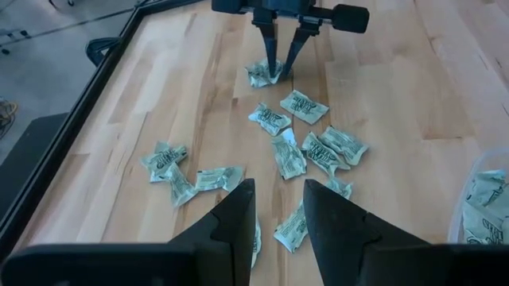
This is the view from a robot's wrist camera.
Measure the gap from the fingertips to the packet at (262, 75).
around 28.8 centimeters

